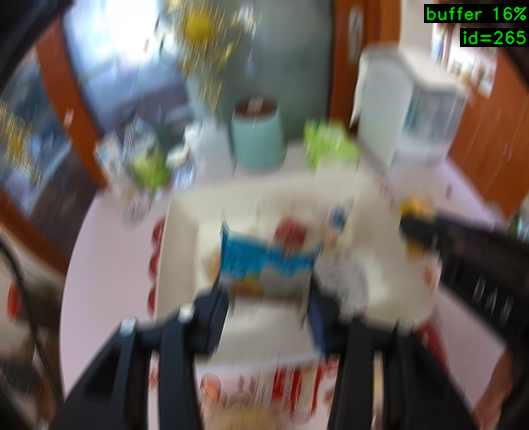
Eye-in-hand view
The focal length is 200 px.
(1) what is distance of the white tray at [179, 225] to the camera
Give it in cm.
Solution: It's about 29.0cm away.
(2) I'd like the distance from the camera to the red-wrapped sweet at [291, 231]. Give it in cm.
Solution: The red-wrapped sweet at [291, 231] sits about 30.3cm away.
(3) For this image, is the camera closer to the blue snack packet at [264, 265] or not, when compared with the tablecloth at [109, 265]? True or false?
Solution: true
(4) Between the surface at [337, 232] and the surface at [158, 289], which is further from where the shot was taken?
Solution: That's the surface at [337, 232].
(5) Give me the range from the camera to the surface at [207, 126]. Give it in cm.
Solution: About 34.5cm from the camera.
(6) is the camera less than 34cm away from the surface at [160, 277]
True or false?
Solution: true
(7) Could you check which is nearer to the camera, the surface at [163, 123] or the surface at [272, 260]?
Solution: Closer: the surface at [272, 260]
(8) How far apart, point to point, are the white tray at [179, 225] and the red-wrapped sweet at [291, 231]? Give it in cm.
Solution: About 17.1cm.
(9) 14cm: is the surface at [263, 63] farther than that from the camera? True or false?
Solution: true
